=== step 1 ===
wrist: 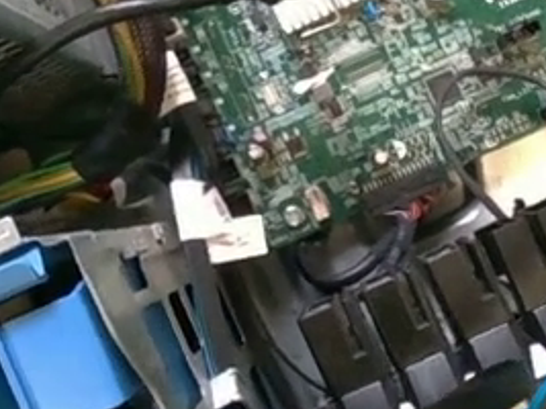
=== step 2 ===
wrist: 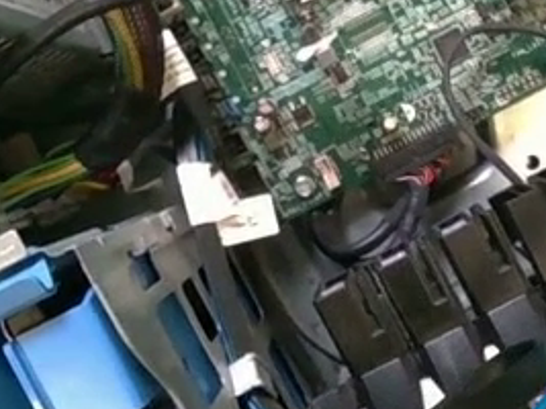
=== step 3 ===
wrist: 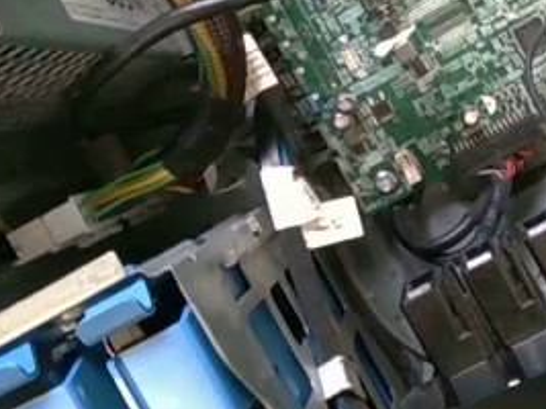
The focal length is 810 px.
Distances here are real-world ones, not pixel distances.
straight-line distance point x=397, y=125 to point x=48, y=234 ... 13.4 centimetres.
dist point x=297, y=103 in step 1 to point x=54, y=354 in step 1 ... 16.1 centimetres.
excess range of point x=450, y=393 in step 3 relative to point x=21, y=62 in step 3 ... 3.4 centimetres.
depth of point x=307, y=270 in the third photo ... 25.0 centimetres.
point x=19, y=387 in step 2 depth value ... 19.4 centimetres.
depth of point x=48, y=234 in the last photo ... 24.0 centimetres.
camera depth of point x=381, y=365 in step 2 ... 23.4 centimetres.
